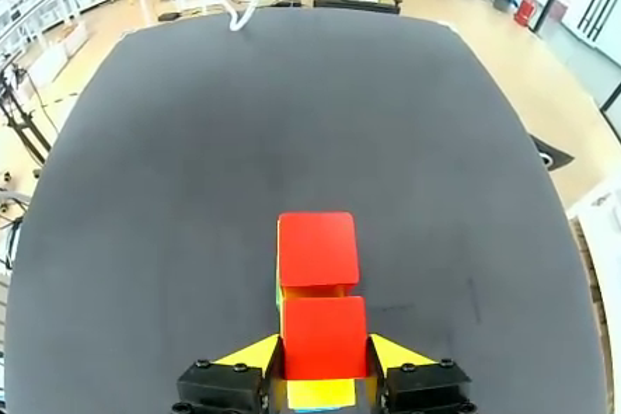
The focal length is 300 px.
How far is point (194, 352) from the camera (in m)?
0.19
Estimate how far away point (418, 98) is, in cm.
34.1
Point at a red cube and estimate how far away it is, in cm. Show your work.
Location: (324, 329)
Edge pixels: (283, 340), (366, 337)
Size in the image = √((366 − 283)² + (340 − 337)²) = 83 px
Real size ≈ 2.9 cm
Depth = focal length × real size ÷ size in the image = 300 × 2.9 ÷ 83 = 10.5 cm
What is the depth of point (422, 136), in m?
0.31
